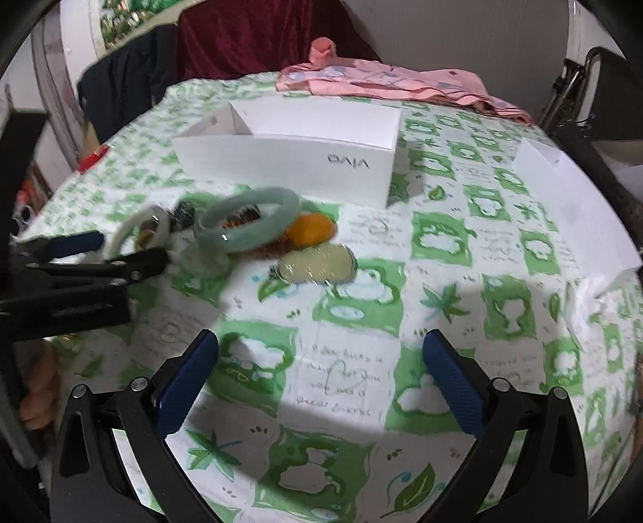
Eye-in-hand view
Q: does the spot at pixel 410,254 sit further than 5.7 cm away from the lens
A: Yes.
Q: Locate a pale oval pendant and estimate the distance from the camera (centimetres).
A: 318,264, 13.8 cm
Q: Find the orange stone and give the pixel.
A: 312,229
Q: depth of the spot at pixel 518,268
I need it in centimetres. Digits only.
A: 12.9
